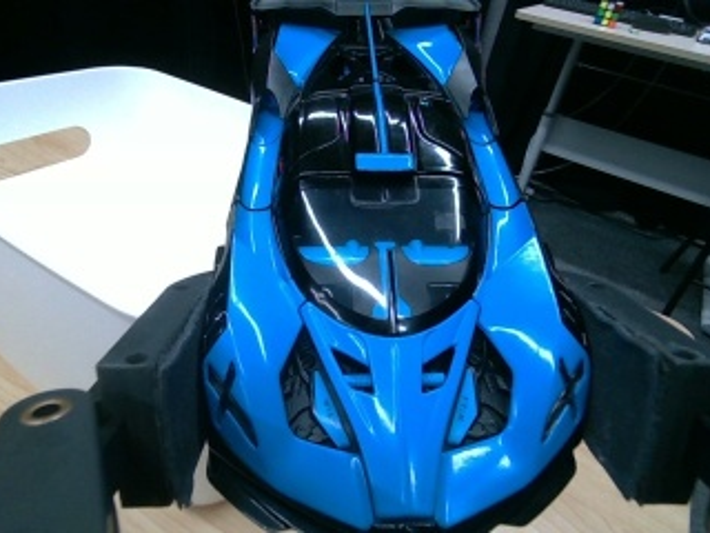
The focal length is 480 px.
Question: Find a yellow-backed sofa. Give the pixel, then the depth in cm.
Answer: I don't see the yellow-backed sofa anywhere in the frame.

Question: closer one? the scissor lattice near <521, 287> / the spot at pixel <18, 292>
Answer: I don't see any scissor lattice in this image.

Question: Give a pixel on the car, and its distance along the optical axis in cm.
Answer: <387, 278>, 8 cm

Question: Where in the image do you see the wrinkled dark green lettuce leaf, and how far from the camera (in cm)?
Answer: I can't find the wrinkled dark green lettuce leaf in this picture.

